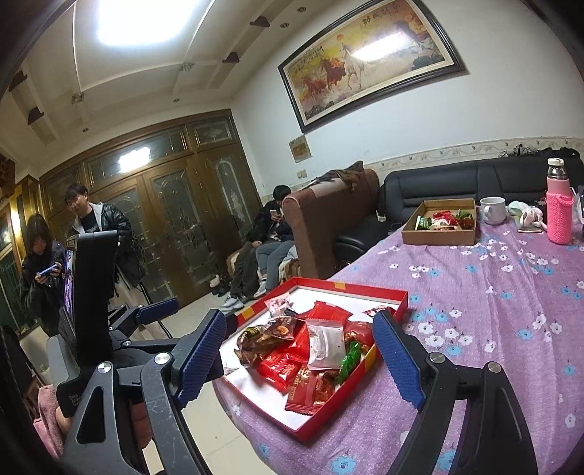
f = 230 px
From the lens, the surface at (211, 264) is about 3.035 m away.
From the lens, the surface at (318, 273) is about 1.586 m away.
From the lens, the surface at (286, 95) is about 2.237 m away.
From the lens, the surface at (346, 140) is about 2.000 m away.
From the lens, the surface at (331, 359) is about 0.234 m away.
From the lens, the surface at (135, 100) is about 1.871 m away.
